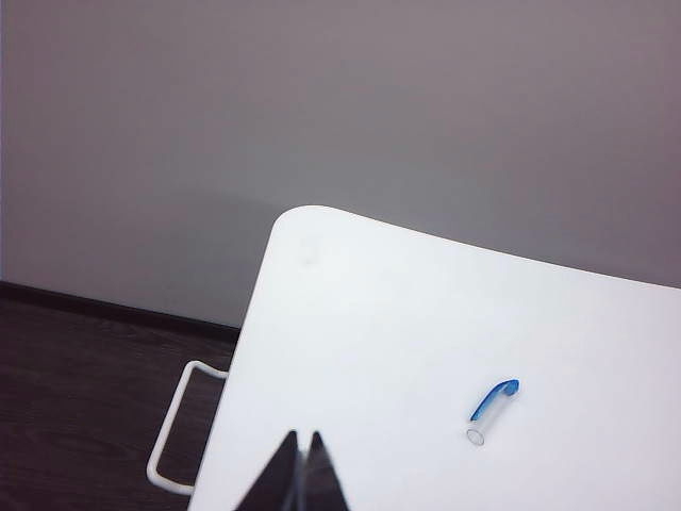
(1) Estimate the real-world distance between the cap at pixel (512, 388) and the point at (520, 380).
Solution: The vector from the cap at pixel (512, 388) to the point at (520, 380) has a length of 1.4 cm.
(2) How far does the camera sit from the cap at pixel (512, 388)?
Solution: Seen from the camera, the cap at pixel (512, 388) lies at a depth of 35.4 cm.
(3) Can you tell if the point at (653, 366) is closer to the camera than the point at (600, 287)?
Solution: Yes.
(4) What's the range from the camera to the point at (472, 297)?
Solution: In camera coordinates, the point at (472, 297) has a depth of 42.5 cm.
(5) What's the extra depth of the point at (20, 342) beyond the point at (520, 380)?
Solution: Depth-wise, the point at (20, 342) exceeds the point at (520, 380) by 73.5 cm.
